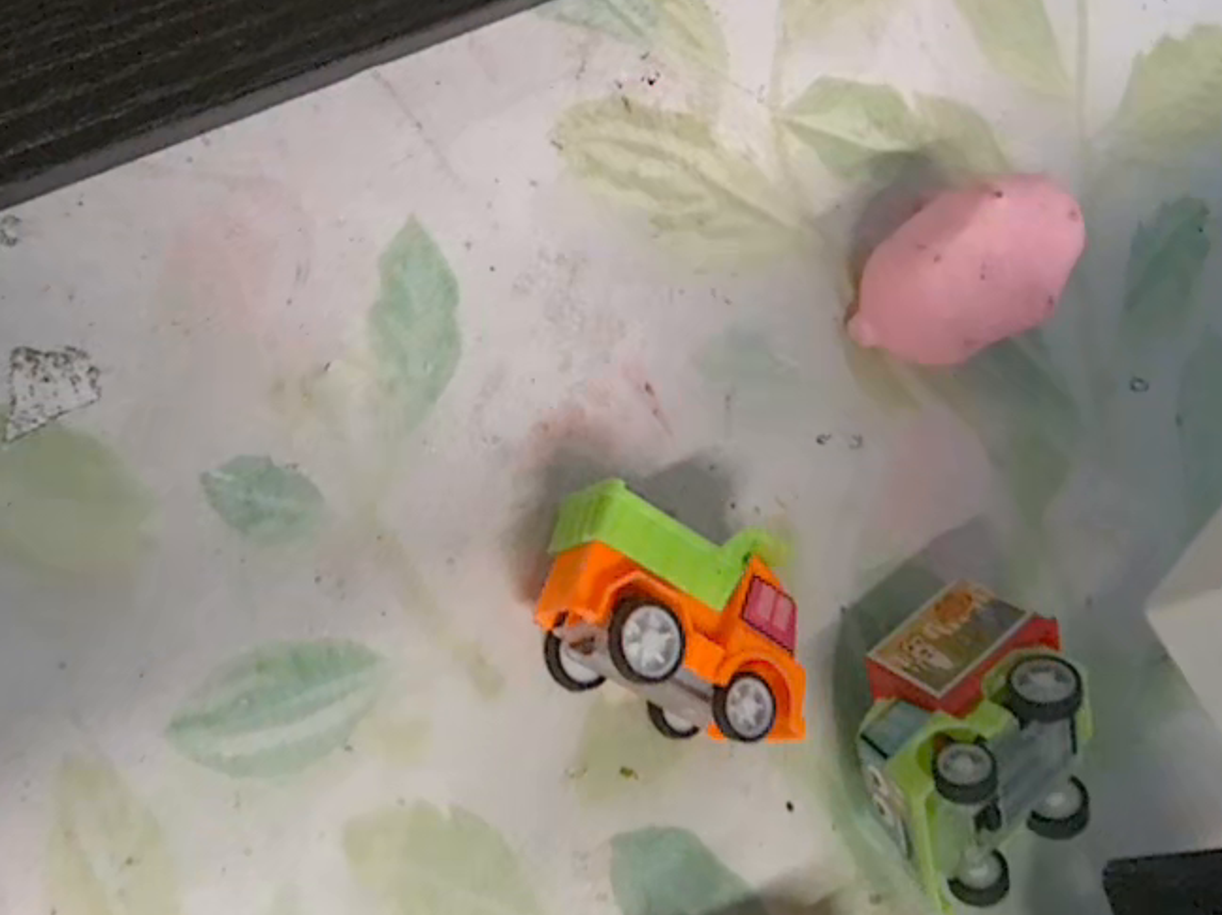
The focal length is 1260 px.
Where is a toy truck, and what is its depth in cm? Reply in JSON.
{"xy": [661, 609], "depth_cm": 20.8}
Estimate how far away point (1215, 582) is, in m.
0.171
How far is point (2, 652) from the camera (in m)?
0.196
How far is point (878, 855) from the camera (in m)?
0.252
